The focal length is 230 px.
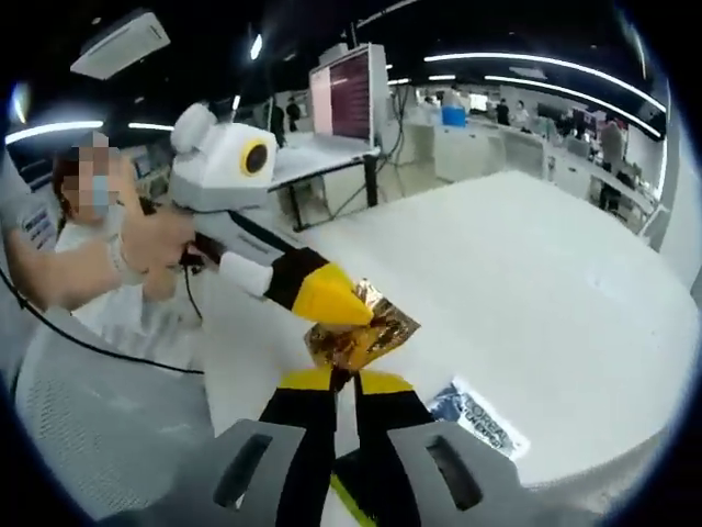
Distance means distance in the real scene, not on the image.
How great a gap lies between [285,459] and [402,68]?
6069mm

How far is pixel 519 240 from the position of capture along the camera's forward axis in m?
0.37

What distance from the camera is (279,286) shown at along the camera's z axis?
0.13 m

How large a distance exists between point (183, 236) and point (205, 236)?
3.7 centimetres

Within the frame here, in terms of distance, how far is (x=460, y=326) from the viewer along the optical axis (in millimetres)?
249

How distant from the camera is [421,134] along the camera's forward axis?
298.1cm

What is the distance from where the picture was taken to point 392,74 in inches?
156.74

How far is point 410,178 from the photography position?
2.89m

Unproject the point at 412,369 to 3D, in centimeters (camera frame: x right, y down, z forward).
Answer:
(6.7, 10.8, 21.7)

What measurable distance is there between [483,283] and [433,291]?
0.263ft

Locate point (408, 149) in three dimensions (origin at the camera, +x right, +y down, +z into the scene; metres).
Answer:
(0.943, -1.785, 3.218)

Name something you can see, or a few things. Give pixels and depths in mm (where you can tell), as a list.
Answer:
- person (99, 253)
- crinkled gold foil packet (368, 329): 143 mm
- monitor (351, 93): 419 mm
- white table (527, 264): 314 mm
- flat printed sachet (477, 415): 159 mm

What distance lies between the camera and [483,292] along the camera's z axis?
0.935ft

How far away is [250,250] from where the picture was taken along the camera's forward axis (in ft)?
0.43

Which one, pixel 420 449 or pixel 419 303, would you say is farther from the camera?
pixel 419 303

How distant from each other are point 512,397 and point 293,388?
22.2cm

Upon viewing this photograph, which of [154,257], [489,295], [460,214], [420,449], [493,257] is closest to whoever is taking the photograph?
[420,449]

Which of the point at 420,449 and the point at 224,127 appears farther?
the point at 224,127
